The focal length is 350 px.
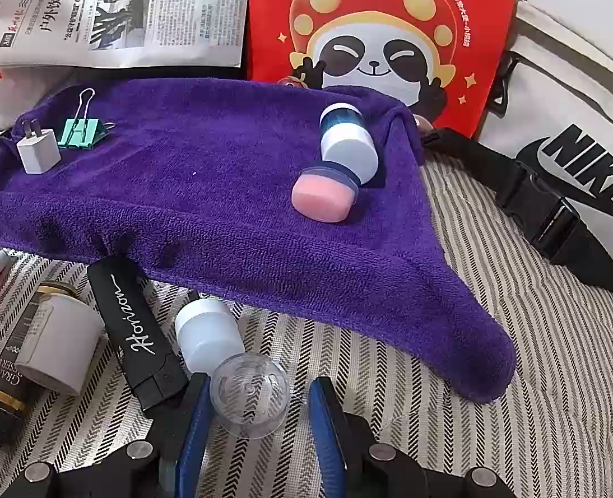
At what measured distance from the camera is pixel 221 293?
14.6cm

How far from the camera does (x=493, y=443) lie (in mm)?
112

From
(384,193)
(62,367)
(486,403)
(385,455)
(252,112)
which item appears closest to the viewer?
(385,455)

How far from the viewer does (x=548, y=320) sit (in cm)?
17.2

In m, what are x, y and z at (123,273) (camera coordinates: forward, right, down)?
(0.137, -0.080, 0.009)

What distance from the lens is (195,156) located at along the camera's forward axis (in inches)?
9.12

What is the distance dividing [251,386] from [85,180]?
0.618 feet

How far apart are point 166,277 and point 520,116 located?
31.6cm

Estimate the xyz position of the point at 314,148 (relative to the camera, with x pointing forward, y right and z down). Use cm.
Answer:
(26.1, 0.7, -7.9)

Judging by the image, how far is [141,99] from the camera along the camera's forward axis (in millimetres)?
284

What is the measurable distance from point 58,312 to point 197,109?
241 mm

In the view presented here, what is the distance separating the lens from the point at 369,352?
0.14 m

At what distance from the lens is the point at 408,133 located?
26.3cm

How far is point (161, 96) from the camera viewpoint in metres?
0.28

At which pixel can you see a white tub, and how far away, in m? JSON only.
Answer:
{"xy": [58, 344], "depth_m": 0.093}

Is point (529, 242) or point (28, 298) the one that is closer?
point (28, 298)

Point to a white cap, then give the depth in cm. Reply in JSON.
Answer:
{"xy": [199, 312], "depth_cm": 11.6}

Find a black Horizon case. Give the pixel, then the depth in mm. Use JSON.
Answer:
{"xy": [137, 330], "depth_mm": 117}

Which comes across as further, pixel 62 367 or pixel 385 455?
pixel 62 367

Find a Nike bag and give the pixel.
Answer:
(590,170)

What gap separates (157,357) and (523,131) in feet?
1.08

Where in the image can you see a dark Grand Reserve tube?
(10,366)
